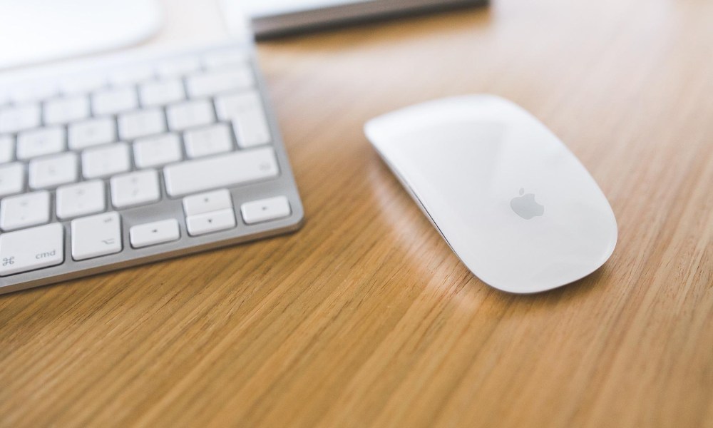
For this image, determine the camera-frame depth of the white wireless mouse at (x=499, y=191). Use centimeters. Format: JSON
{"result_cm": 27.0}
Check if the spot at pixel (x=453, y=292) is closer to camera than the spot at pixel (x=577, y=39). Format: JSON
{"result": true}
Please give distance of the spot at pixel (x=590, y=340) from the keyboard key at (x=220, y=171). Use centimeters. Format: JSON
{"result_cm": 13.6}
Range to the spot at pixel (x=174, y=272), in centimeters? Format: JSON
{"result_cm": 27.0}
